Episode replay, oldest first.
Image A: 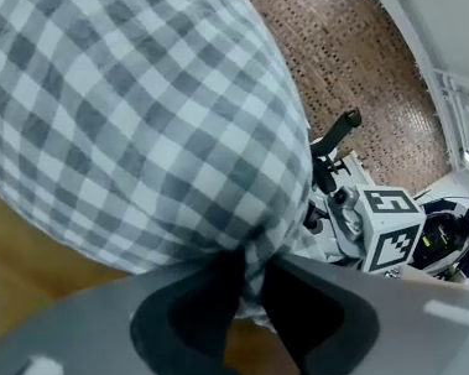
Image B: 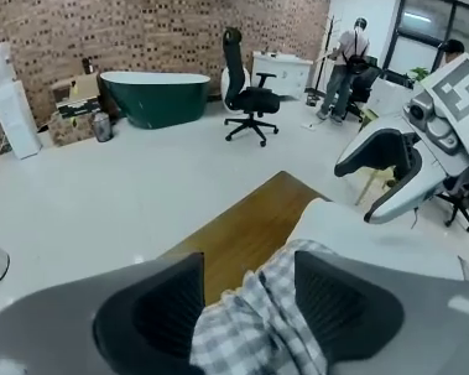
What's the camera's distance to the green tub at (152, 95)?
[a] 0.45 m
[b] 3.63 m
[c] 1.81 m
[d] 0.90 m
[c]
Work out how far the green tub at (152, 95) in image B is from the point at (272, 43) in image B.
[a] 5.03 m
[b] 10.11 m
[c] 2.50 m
[c]
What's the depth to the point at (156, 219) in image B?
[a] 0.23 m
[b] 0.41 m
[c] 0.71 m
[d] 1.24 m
[d]
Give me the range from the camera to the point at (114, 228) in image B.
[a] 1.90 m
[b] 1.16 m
[b]
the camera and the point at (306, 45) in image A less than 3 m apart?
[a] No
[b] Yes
[b]
